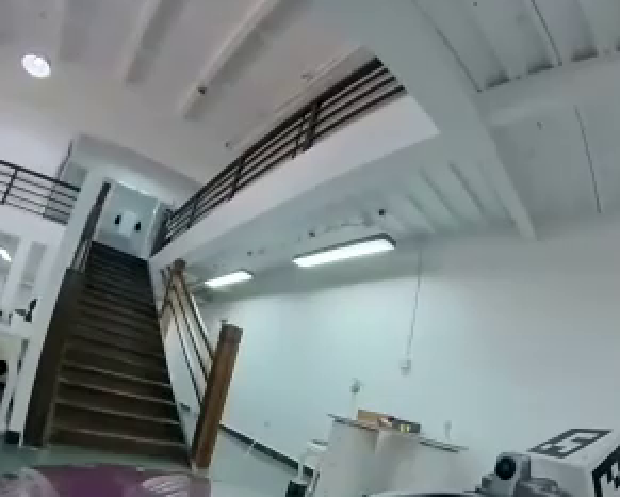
Camera-to-point at [111, 148] range?
A) 619 cm
B) 1456 cm
C) 949 cm
-> A)
If you measured straight from the point at [467, 481] to the point at [111, 148] with a ruler, what would you get?
A) 410 cm
B) 781 cm
C) 215 cm
D) 112 cm
-> B)
What is the distance between the camera and the point at [135, 455]?
A) 107 cm
B) 193 cm
-> B)
Can you see whether the point at [254, 457] or the point at [454, 361] is farther from the camera?
A) the point at [254, 457]
B) the point at [454, 361]
-> A)
What distance separates the point at [135, 455] from the point at [388, 421]?
A) 212 cm
B) 140 cm
-> A)
Report the depth value at the point at [467, 481].
A) 194 cm
B) 91 cm
C) 43 cm
-> A)
